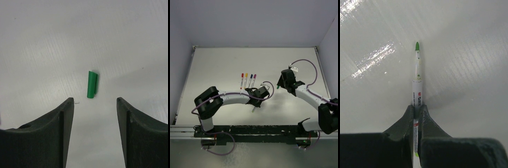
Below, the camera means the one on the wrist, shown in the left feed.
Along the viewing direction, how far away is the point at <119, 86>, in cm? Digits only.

20.5

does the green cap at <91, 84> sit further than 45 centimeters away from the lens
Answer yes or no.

No.

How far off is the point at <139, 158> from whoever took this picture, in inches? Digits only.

2.8

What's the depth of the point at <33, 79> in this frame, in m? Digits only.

0.249

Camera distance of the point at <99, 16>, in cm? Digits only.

20.2

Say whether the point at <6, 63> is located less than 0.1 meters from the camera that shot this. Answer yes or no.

No.

